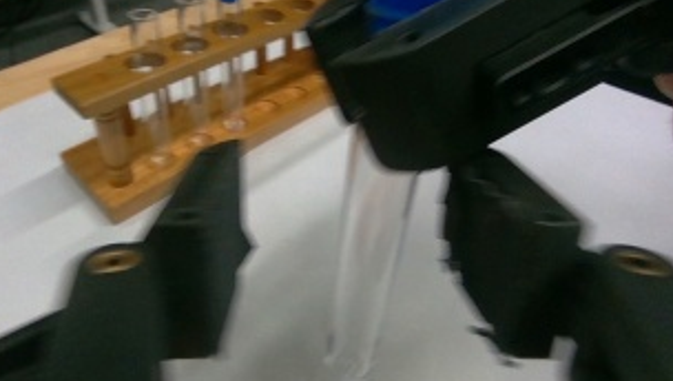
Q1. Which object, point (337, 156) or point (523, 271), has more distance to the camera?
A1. Point (337, 156) sits farther back.

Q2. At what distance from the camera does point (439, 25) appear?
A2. It's 0.071 m away.

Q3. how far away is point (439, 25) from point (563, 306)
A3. Around 0.048 m.

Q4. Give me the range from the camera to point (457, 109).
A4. I'd say 0.076 m.

